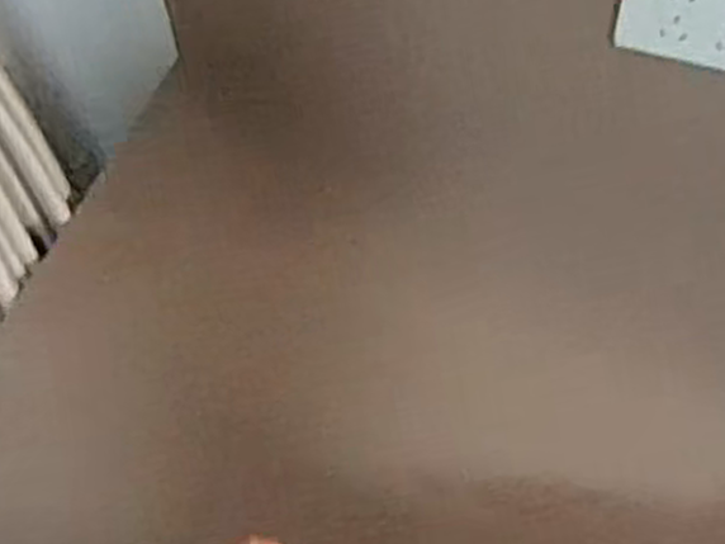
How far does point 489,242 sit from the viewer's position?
840mm

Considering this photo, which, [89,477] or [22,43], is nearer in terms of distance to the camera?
[89,477]

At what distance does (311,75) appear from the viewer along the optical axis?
815mm

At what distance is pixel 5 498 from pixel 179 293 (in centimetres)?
19.6

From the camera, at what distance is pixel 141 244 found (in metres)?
0.80

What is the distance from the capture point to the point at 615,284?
32.65 inches

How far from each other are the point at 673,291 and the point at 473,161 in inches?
7.71

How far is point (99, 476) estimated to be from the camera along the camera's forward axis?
2.477 ft

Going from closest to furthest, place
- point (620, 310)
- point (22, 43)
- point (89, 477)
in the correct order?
point (89, 477)
point (620, 310)
point (22, 43)

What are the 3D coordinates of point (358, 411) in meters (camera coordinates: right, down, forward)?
(-0.003, 0.114, 0.831)

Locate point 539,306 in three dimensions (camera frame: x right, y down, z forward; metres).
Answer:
(0.148, 0.029, 0.838)

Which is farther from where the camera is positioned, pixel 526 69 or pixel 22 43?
pixel 22 43

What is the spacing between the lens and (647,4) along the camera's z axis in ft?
2.24

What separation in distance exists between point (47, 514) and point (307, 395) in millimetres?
213

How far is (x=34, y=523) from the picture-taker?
2.374 ft

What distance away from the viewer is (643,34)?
69.8cm

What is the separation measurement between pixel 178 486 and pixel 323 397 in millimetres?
133

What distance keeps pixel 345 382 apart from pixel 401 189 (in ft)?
0.54

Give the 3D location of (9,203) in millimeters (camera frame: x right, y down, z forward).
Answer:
(-258, -50, 767)

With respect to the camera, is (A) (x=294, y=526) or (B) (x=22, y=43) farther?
(B) (x=22, y=43)

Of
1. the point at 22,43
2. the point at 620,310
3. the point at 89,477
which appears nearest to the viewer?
the point at 89,477

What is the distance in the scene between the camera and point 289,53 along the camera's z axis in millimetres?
810

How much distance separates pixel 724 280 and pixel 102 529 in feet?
1.69
